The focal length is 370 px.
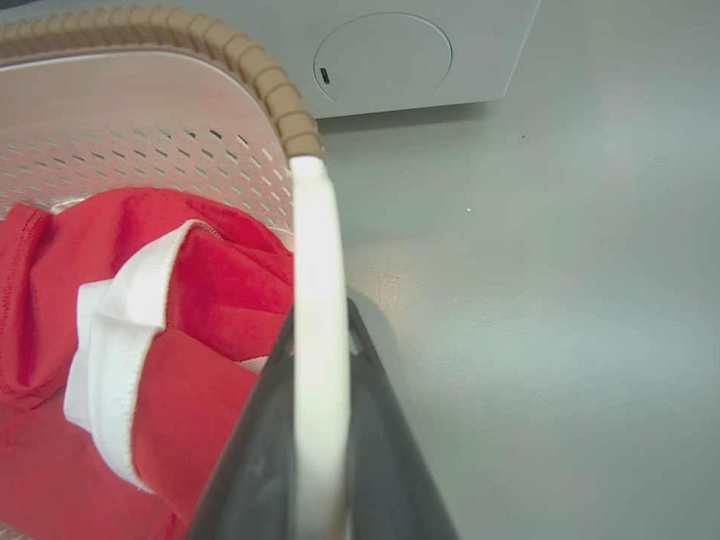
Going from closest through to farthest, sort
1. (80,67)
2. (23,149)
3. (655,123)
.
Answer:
1. (80,67)
2. (23,149)
3. (655,123)

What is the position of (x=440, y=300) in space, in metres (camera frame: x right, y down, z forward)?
(0.047, 0.018, 0.222)

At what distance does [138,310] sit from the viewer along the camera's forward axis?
143mm

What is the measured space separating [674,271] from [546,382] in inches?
3.62

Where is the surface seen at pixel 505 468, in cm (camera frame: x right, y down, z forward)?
(7.7, 10.5, 19.3)

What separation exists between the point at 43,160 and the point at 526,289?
267mm

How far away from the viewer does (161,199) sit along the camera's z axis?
19.7 centimetres

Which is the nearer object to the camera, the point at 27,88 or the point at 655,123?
the point at 27,88

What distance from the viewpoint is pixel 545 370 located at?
0.203 metres

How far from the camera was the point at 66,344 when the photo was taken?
0.557ft

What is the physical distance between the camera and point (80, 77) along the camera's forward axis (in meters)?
0.136

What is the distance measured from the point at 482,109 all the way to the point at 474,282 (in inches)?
4.43

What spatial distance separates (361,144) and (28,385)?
233mm

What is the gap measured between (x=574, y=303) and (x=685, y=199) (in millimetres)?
85

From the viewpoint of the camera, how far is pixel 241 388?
0.145 meters

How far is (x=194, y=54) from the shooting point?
11.9 cm

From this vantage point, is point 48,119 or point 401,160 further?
point 401,160

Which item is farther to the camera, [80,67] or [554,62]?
[554,62]

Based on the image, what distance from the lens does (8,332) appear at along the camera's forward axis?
16.8 centimetres

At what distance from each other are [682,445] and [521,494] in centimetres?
8.3

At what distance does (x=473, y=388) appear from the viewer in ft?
0.678

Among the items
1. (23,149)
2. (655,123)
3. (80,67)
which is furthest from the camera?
(655,123)

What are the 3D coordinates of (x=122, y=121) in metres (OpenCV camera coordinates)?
(-0.102, -0.064, 0.157)
